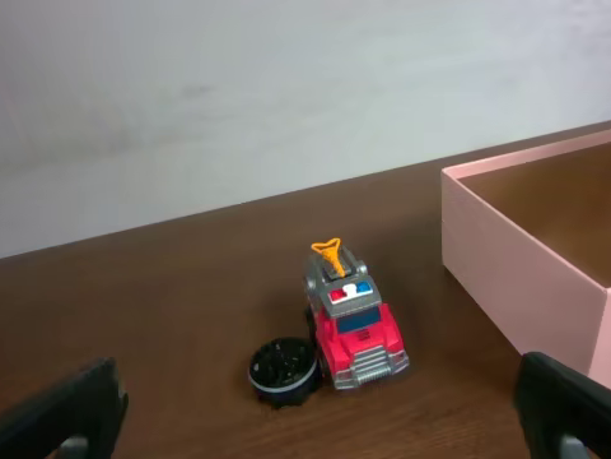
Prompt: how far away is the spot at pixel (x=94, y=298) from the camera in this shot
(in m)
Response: 0.470 meters.

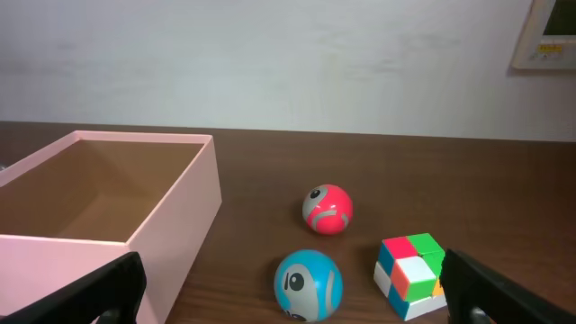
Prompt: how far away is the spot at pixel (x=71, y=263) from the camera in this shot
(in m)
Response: 0.213 meters.

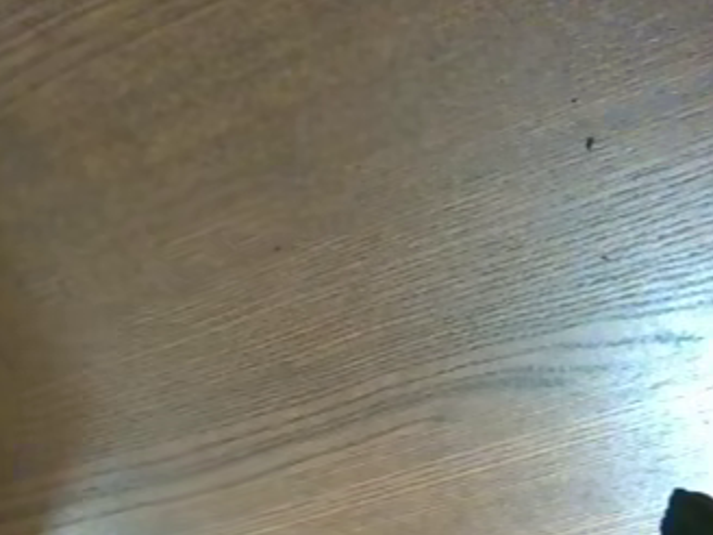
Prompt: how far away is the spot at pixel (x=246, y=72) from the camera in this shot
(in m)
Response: 0.229 meters.

